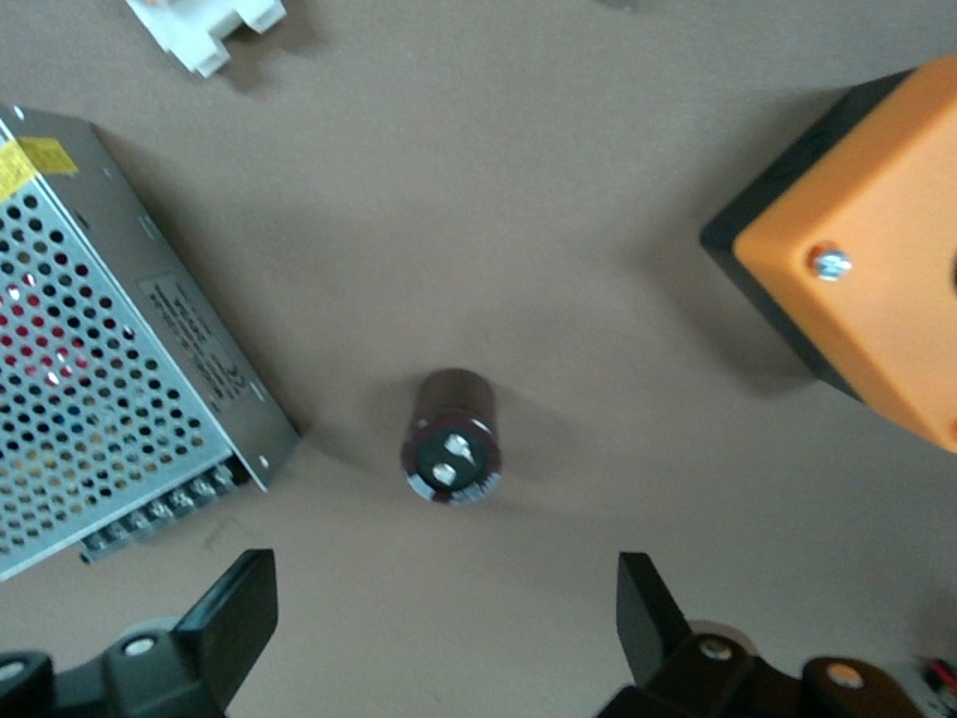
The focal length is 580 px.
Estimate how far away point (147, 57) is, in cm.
17.9
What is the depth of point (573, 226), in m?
0.196
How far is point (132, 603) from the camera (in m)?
0.238
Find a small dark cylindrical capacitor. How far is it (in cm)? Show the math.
Location: (450, 449)
Opposite edges: (405, 437), (497, 437)
Size in the image = 497 - 405 = 92 px
Physical size ~ 2.7 cm
Depth = focal length * physical size / size in the image = 580 * 2.7 / 92 = 17.0 cm
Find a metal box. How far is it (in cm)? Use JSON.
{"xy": [138, 410], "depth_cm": 17.3}
